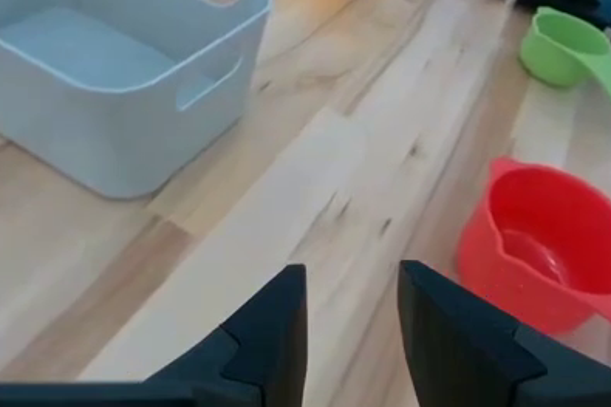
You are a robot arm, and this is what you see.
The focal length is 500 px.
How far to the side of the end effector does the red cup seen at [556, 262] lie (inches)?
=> right: 5.5 in
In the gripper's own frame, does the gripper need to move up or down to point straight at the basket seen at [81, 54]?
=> up
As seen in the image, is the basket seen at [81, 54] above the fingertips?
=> yes
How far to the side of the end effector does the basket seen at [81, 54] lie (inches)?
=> left: 6.6 in
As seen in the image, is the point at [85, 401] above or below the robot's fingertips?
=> below
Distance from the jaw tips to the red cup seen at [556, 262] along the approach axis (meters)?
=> approx. 0.171 m
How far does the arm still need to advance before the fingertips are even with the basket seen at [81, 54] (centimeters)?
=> approx. 26.6 cm
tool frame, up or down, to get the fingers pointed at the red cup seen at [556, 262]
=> down
